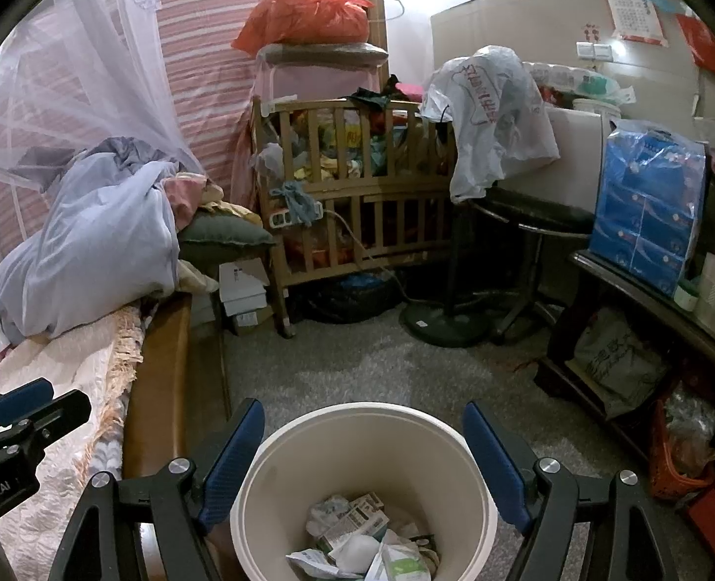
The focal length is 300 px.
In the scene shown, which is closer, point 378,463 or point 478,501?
point 478,501

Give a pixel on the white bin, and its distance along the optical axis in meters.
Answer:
[277, 472], 0.303 meters

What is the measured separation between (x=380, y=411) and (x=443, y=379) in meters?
0.596

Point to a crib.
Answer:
(357,196)

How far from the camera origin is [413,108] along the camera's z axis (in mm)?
934

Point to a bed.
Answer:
(61, 368)

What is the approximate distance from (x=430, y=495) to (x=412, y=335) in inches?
29.81

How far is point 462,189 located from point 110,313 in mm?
881

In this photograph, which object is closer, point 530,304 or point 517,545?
point 517,545

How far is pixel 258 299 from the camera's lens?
109.5cm

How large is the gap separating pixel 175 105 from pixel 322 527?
172.8 centimetres

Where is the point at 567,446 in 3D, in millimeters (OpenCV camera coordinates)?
(564, 397, 583)

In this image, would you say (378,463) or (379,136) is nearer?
(378,463)

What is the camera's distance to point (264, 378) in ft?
2.995

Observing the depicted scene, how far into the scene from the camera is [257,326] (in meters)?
1.159

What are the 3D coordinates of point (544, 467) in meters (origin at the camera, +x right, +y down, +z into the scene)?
(0.053, 0.048, 0.063)

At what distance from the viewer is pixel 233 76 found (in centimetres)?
116.9

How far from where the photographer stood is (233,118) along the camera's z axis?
49.96 inches

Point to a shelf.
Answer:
[651, 309]

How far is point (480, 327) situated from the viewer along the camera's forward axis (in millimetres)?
1036

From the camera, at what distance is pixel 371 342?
1.067 m
